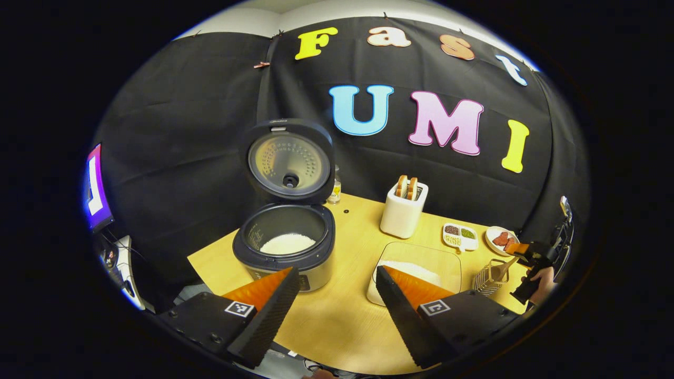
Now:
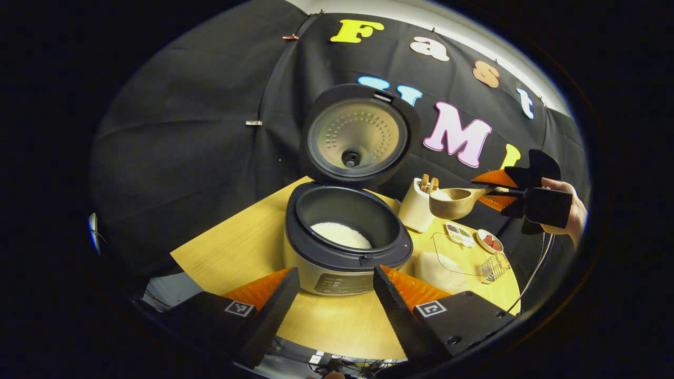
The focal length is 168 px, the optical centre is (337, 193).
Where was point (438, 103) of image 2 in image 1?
[413, 93]
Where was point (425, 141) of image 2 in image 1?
[410, 137]
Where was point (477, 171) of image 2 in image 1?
[479, 159]
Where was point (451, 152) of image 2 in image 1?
[442, 144]
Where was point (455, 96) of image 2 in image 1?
[430, 80]
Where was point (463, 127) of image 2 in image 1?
[449, 113]
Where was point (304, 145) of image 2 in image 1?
[252, 176]
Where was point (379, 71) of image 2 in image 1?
[346, 77]
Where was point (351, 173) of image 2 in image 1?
[298, 192]
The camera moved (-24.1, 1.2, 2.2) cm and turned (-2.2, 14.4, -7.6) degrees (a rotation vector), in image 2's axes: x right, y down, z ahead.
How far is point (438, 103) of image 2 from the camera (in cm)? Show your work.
In image 1: (413, 93)
Lens distortion: too large to triangulate
Depth by eye ≈ 61.1 cm
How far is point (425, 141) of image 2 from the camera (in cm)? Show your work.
In image 1: (410, 137)
Lens distortion: too large to triangulate
Depth by eye ≈ 70.4 cm
